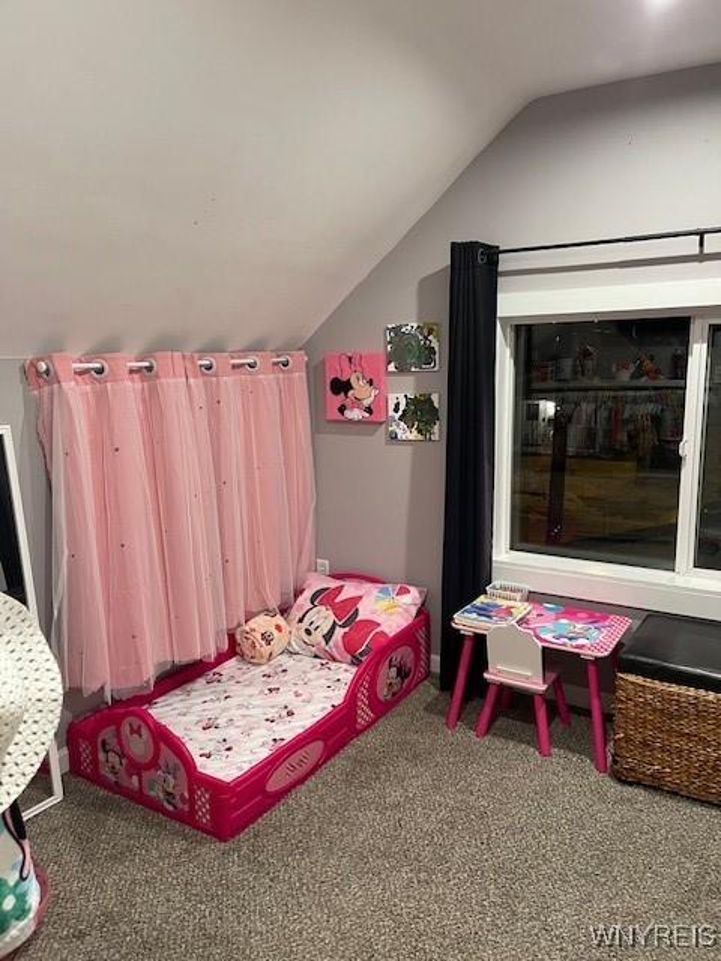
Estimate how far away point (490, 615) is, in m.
2.855
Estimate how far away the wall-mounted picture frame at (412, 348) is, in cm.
319.1
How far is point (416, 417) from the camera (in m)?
3.236
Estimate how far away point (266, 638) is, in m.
3.127
